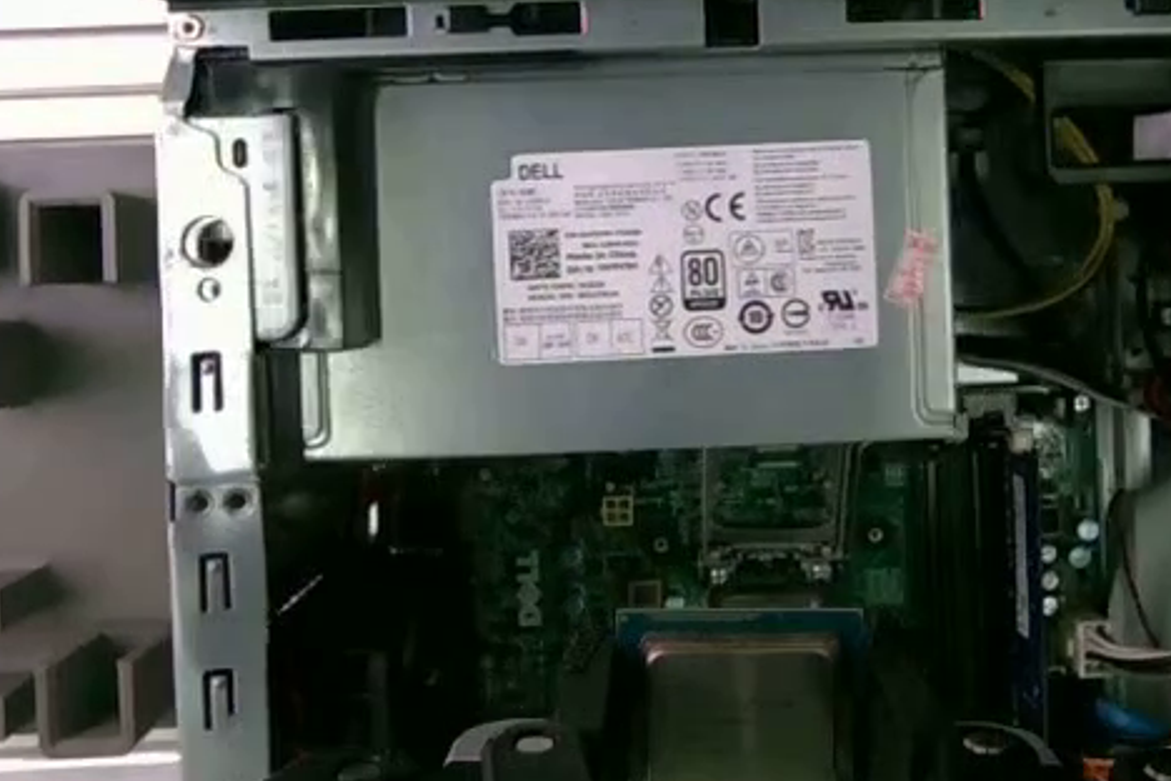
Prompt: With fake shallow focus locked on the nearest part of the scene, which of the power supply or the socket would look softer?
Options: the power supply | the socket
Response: the socket

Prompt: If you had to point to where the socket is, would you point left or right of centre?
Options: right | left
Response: right

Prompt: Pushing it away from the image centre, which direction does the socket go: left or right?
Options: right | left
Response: right

